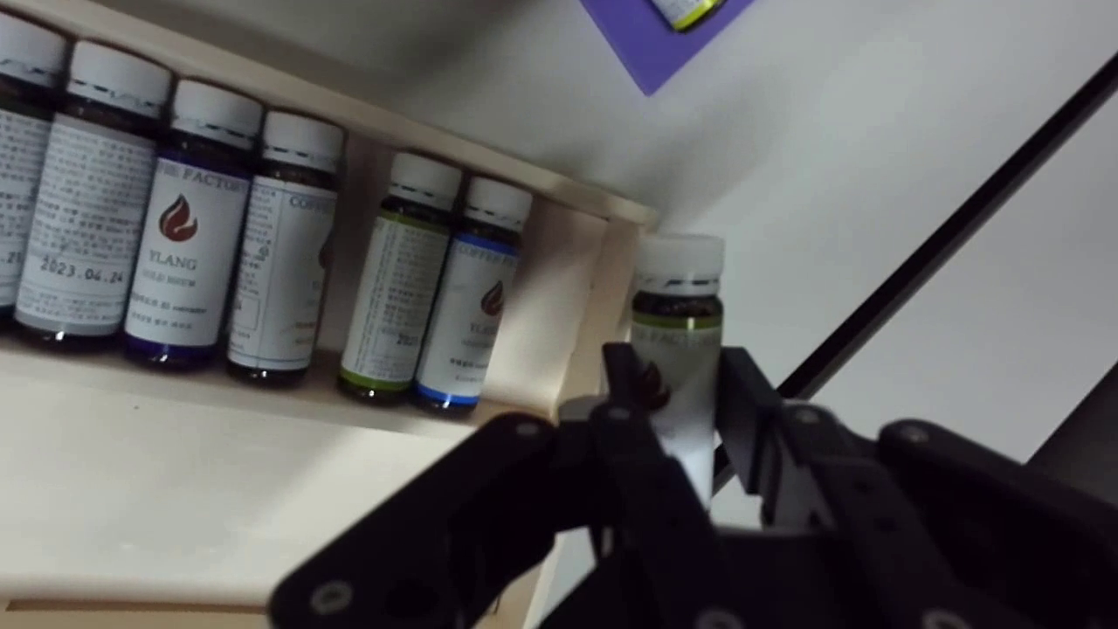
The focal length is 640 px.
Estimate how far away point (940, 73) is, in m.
0.299
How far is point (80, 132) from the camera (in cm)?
16.4
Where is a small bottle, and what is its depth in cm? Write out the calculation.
Pixel: (409, 241)
Edge pixels: (368, 401), (430, 160)
Span in the image = √((430 − 368)² + (401 − 160)²) = 249 px
Actual span ≈ 8.0 cm
Distance from the camera = focal length × actual span / span in the image = 640 × 8.0 / 249 = 20.6 cm
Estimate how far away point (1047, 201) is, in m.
0.346
